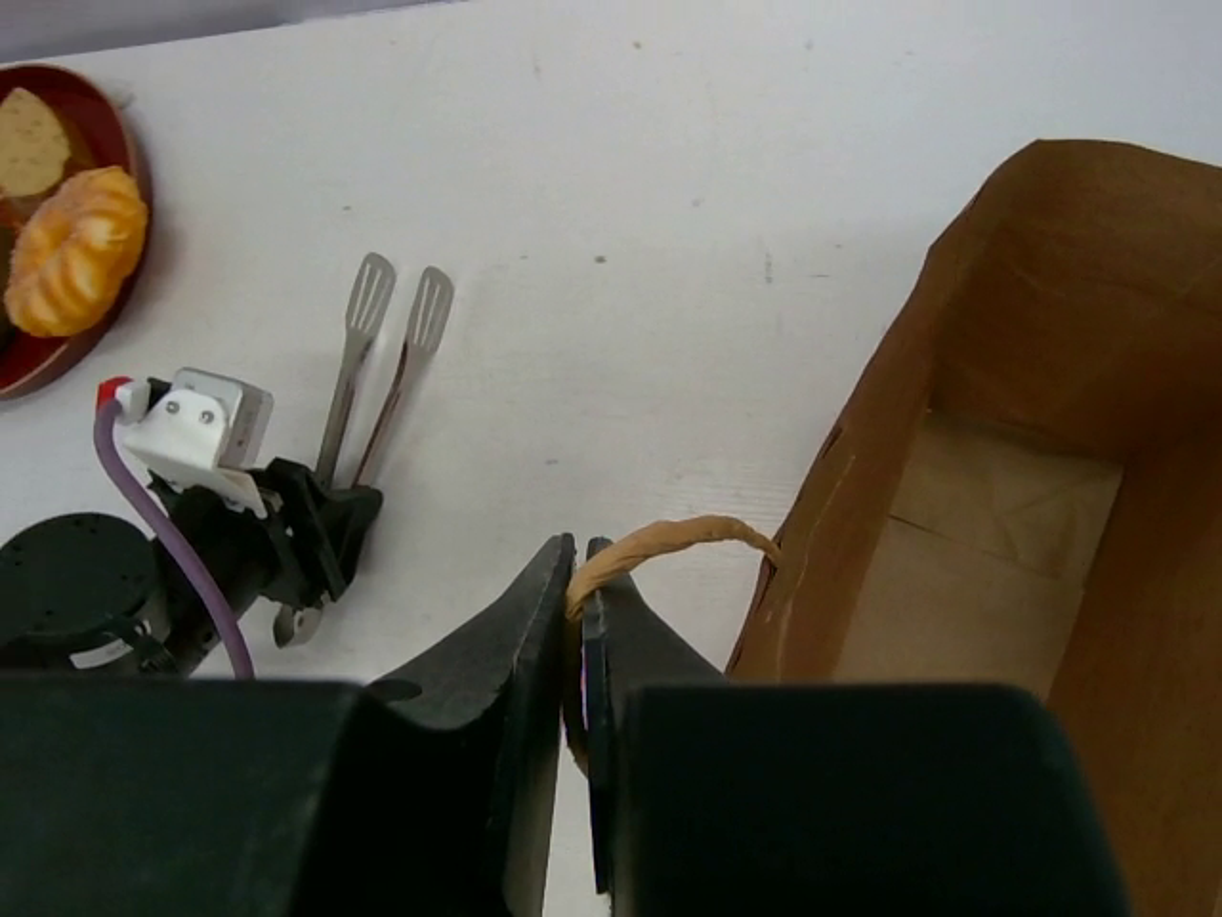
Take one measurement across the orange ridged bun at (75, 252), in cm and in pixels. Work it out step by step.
Real size ≈ 14.0 cm
Endpoints: (28, 333), (123, 172)
Size in the image = √((123 − 28)² + (333 − 172)²) = 187 px
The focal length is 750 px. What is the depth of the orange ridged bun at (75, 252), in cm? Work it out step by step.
Distance from the camera = focal length × real size / size in the image = 750 × 14.0 / 187 = 56.1 cm
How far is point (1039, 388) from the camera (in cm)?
36.3
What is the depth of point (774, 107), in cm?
49.5
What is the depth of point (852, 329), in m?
0.459
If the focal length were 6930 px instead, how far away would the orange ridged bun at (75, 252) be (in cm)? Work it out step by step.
Distance from the camera = focal length × real size / size in the image = 6930 × 14.0 / 187 = 518.8 cm
